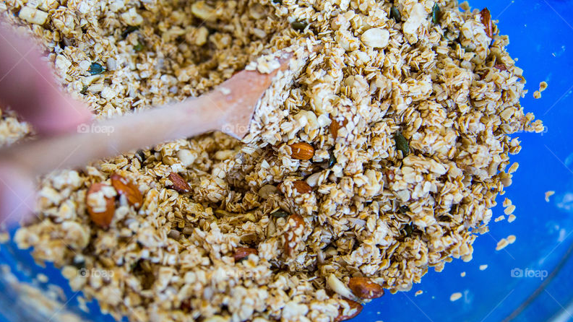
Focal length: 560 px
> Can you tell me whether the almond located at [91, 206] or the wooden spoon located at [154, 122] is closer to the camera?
the almond
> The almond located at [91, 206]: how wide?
0.013 m
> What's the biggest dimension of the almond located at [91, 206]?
0.020 m
